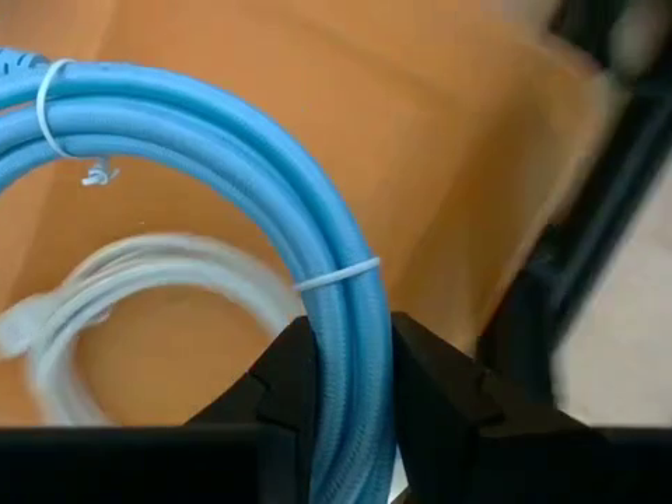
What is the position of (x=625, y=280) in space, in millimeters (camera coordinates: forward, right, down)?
(256, 157, 16)

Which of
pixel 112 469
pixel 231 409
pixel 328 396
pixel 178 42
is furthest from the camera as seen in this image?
pixel 178 42

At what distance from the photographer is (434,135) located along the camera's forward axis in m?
0.23

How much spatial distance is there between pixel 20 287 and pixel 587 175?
28.5 centimetres

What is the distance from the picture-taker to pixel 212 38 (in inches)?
7.78

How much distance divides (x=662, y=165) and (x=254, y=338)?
22.0cm

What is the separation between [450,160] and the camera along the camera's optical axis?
229mm

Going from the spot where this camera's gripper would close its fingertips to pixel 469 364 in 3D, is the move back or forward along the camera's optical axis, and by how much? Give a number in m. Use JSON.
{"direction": "back", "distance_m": 0.031}

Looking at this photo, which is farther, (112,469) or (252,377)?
(252,377)

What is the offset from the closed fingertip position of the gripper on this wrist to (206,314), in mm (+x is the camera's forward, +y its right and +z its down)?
(109, -67, 11)

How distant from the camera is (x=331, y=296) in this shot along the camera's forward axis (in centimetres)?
8.9

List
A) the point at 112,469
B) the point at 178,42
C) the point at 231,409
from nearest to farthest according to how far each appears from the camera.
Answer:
the point at 112,469 < the point at 231,409 < the point at 178,42

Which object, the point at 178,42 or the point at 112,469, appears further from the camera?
the point at 178,42

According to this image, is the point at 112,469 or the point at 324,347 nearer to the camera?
the point at 112,469

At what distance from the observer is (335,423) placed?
88 millimetres

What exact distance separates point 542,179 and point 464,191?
0.04 metres

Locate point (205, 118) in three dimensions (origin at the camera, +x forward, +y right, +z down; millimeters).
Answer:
(90, -27, -27)

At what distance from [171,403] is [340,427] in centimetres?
16.8

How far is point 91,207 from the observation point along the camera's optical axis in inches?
8.01

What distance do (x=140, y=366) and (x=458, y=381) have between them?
0.631 feet

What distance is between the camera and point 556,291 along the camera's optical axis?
0.24m

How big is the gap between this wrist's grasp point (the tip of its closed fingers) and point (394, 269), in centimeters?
12.9

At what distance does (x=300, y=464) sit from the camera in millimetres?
63

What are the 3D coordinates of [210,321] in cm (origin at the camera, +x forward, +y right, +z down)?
(22.0, -6.2, 3.4)

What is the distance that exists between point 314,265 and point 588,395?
0.25 meters

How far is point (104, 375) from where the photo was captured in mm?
218

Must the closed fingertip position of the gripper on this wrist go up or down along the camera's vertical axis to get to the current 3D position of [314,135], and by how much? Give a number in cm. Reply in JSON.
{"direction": "up", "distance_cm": 7.5}
